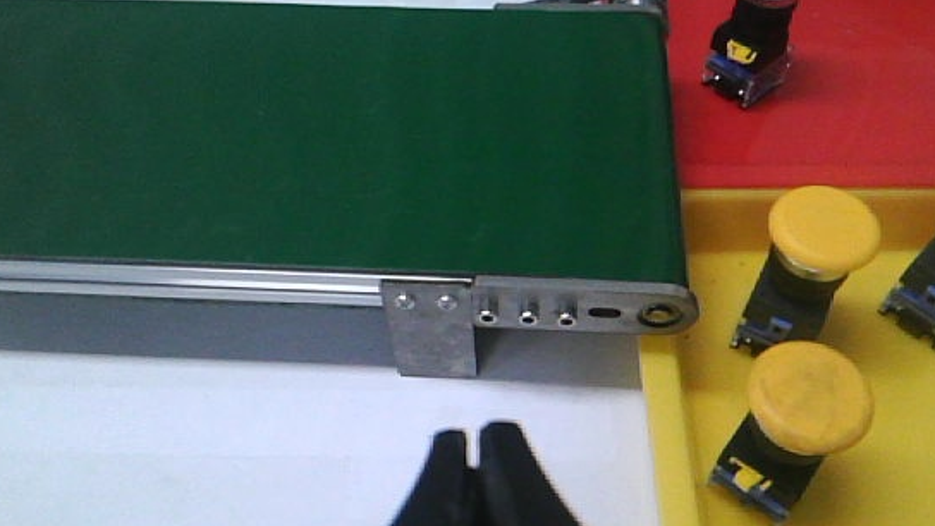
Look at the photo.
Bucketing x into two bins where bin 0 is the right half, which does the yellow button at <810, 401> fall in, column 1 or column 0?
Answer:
Column 0
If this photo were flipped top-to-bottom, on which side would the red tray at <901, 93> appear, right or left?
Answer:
Right
